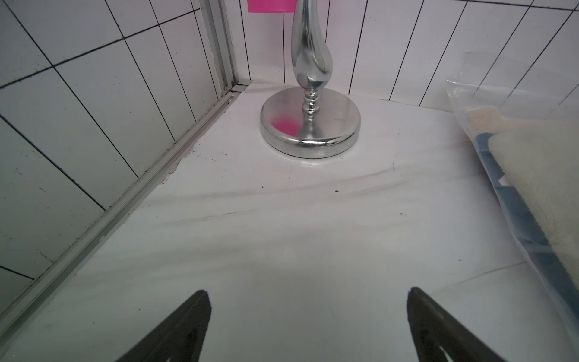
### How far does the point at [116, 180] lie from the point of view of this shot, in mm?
288 millimeters.

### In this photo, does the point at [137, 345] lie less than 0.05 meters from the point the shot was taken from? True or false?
False.

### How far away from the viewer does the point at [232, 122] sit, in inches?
14.0 inches.

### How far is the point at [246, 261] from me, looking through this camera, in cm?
19.9 centimeters.

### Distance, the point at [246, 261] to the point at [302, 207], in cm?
8.3 centimeters.

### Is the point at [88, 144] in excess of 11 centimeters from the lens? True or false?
True.

